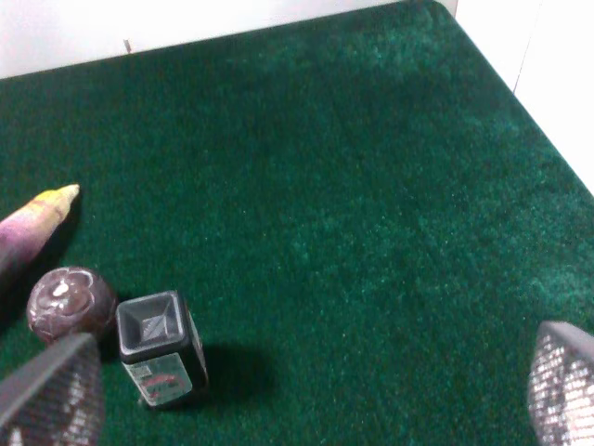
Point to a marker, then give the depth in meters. The camera can't see the marker from here.
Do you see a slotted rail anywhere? no
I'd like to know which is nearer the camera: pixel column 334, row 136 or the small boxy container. That's the small boxy container.
